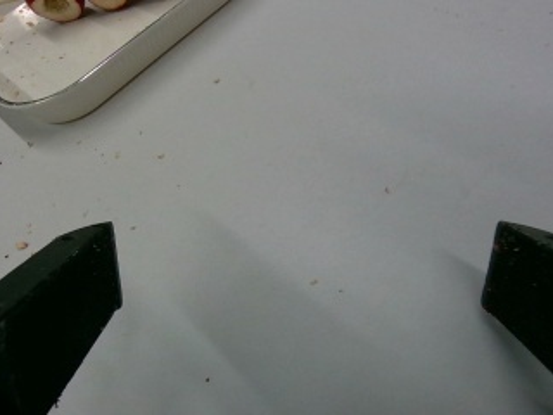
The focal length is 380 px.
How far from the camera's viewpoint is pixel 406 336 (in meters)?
0.098

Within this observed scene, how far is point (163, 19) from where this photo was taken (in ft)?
0.547

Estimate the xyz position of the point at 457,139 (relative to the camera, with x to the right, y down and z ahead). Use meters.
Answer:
(0.060, -0.023, 0.127)

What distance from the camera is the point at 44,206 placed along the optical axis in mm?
146

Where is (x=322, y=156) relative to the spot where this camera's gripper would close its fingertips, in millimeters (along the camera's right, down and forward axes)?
(11, -24, 21)

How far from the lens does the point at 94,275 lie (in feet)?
0.250

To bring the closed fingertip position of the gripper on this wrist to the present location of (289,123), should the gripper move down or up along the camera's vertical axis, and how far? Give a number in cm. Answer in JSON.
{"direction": "up", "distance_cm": 3.9}

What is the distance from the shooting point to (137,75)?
179 mm

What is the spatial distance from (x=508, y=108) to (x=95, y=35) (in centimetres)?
20.0

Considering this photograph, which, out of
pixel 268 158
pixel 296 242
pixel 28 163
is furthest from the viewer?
pixel 28 163

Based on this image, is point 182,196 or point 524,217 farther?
point 182,196

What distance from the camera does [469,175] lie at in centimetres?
11.9

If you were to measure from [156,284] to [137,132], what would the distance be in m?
0.072

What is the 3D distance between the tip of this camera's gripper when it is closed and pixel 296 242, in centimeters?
0.7

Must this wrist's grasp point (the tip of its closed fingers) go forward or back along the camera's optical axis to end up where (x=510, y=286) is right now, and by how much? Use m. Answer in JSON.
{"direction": "back", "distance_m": 0.034}

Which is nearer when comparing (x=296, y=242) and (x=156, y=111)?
(x=296, y=242)

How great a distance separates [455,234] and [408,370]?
0.135 ft

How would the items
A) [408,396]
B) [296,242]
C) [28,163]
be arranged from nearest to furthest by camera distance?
[408,396] → [296,242] → [28,163]

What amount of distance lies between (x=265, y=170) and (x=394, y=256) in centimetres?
5.4

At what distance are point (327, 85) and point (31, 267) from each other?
0.123m

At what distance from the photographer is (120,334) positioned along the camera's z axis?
0.112m

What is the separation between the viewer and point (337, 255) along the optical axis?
11.3cm

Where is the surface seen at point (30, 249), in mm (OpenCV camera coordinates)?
(-91, 16, 136)

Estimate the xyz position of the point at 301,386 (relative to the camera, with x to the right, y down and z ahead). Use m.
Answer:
(0.006, 0.046, 0.096)

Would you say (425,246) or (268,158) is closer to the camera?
(425,246)

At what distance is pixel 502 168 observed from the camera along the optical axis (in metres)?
0.118

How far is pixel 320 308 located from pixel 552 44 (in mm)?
131
